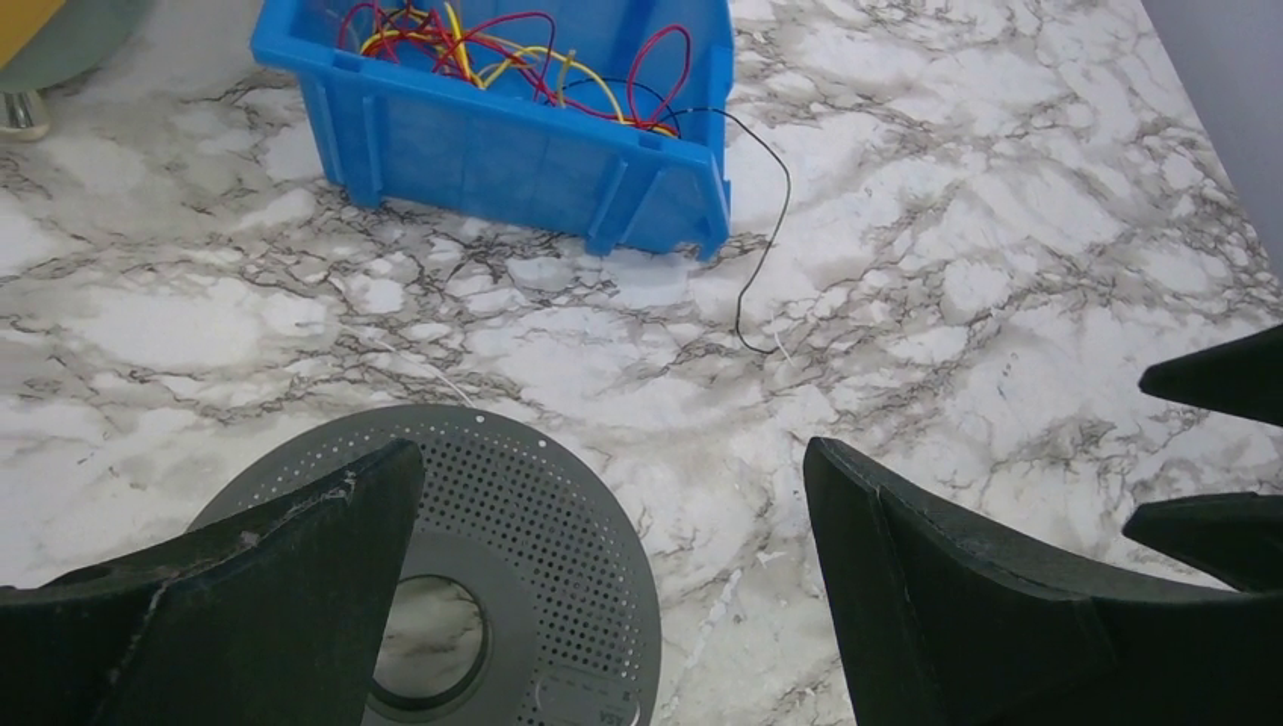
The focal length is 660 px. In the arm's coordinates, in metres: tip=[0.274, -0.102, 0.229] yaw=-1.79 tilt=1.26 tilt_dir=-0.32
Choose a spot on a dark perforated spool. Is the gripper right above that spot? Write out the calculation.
Dark perforated spool: at (513, 530)
Spot straight below the gripper: (524, 534)
Offset right in the image ~ -0.004 m
Offset up in the image ~ 0.001 m
Image right, in the arm's axes = (cos(yaw), sin(yaw)) = (cos(-1.79), sin(-1.79)) = (-0.217, -0.976)
Image up, in the arm's axes = (-sin(yaw), cos(yaw)) = (0.976, -0.217)
Move = offset right * image right + offset up * image up = -0.004 * (-0.217, -0.976) + 0.001 * (0.976, -0.217) = (0.002, 0.004) m
Goal = tip + move = (0.274, -0.102) + (0.002, 0.004) = (0.276, -0.098) m
Length of the move = sqrt(0.002**2 + 0.004**2) = 0.004 m
Lined up (within 0.02 m)? 0.004 < 0.02, so yes
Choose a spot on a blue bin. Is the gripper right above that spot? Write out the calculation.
Blue bin: at (500, 153)
Spot straight below the gripper: (524, 534)
Offset right in the image ~ -0.027 m
Offset up in the image ~ 0.180 m
Image right, in the arm's axes = (cos(yaw), sin(yaw)) = (cos(-1.79), sin(-1.79)) = (-0.217, -0.976)
Image up, in the arm's axes = (-sin(yaw), cos(yaw)) = (0.976, -0.217)
Move = offset right * image right + offset up * image up = -0.027 * (-0.217, -0.976) + 0.180 * (0.976, -0.217) = (0.182, -0.013) m
Goal = tip + move = (0.274, -0.102) + (0.182, -0.013) = (0.456, -0.115) m
Length of the move = sqrt(0.182**2 + (-0.013)**2) = 0.182 m
Lined up (within 0.02 m)? 0.182 >= 0.02, so no
